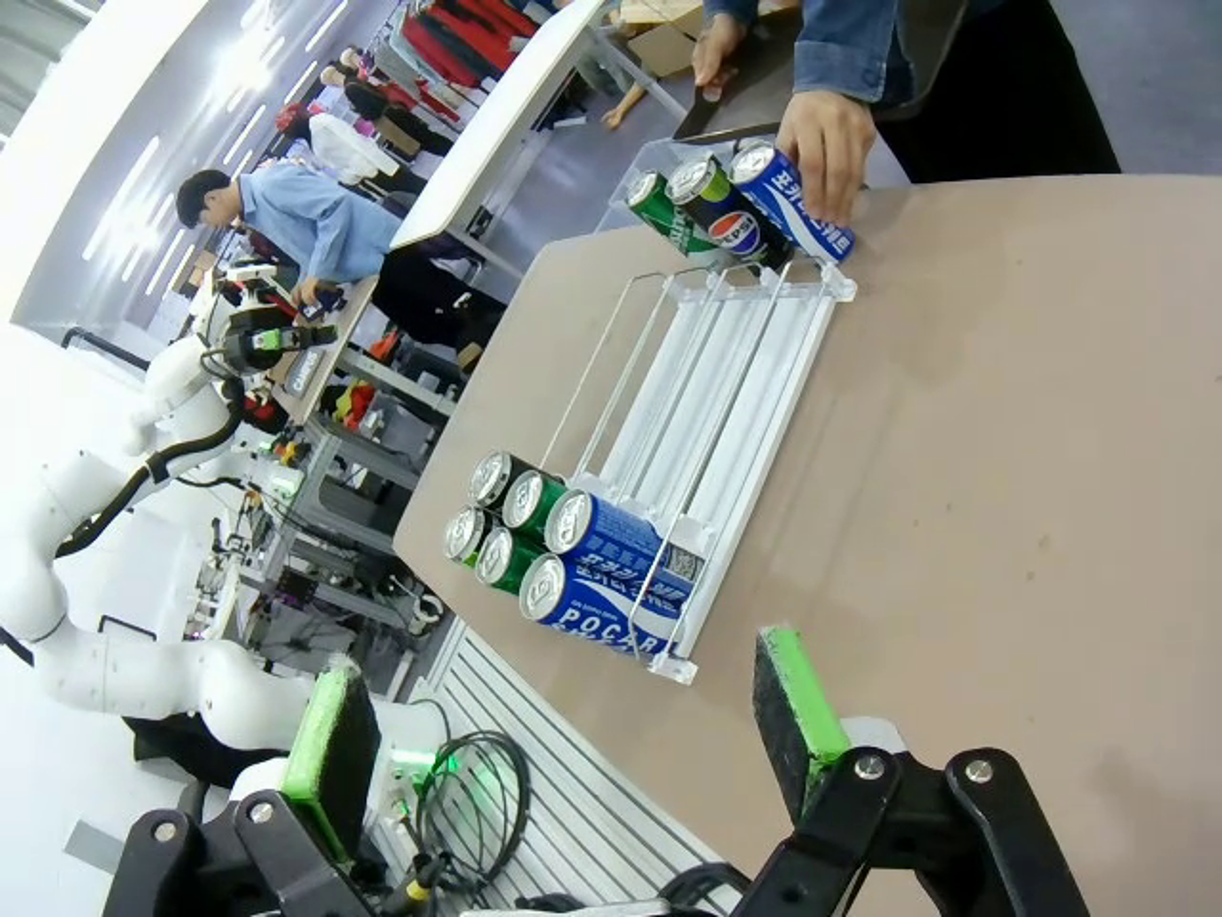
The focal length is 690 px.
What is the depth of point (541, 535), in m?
0.580
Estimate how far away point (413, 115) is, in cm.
445.1
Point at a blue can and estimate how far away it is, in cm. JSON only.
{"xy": [592, 533], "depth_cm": 50.4}
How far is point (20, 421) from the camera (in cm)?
265.4
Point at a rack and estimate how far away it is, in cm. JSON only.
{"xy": [684, 440], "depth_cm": 67.4}
